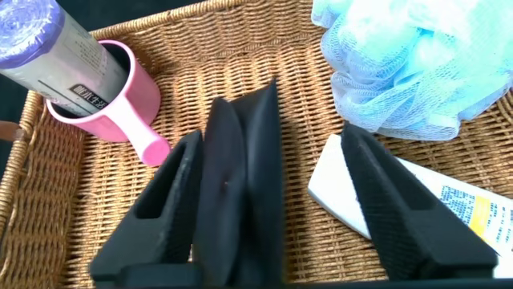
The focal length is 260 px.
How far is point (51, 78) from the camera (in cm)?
18.4
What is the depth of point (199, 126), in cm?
25.2
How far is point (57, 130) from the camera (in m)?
0.237
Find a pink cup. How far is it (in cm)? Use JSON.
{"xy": [118, 124], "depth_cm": 19.7}
